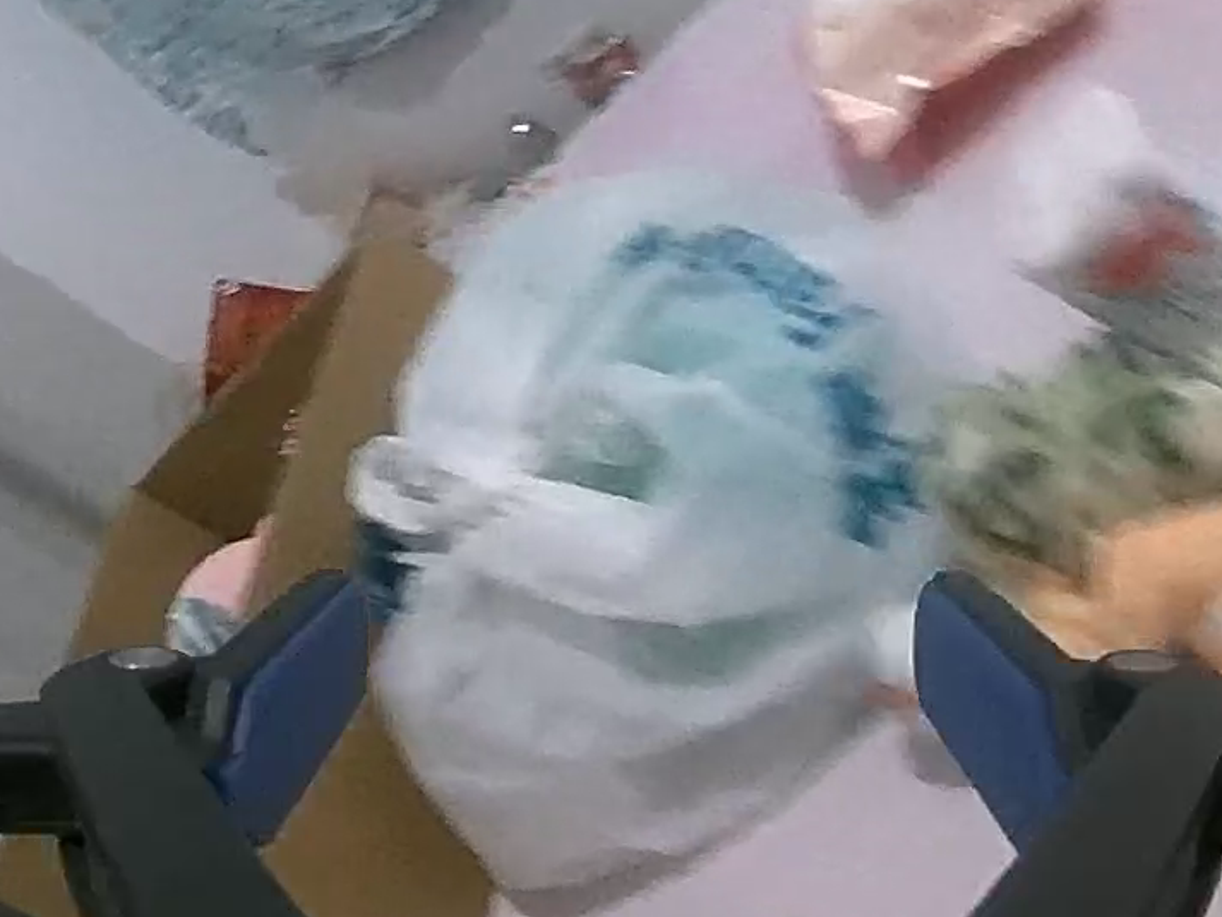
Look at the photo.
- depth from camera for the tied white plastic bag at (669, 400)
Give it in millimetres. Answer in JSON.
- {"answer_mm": 371}
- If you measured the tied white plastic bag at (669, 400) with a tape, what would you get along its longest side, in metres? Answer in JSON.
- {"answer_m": 0.231}
